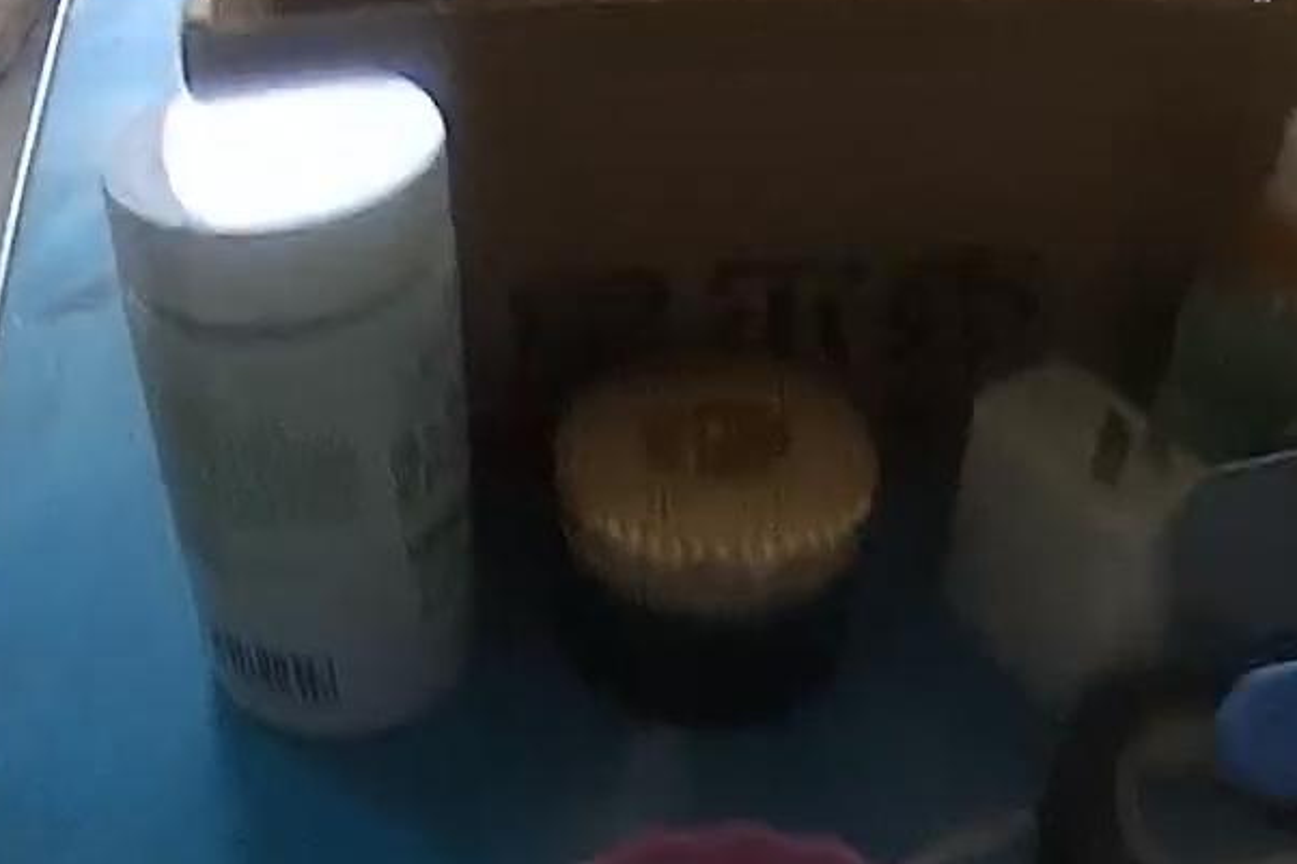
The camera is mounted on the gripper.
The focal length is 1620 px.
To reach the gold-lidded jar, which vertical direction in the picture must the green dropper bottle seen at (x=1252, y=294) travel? down
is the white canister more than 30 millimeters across yes
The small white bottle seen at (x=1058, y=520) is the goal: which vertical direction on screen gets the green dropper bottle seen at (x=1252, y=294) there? down
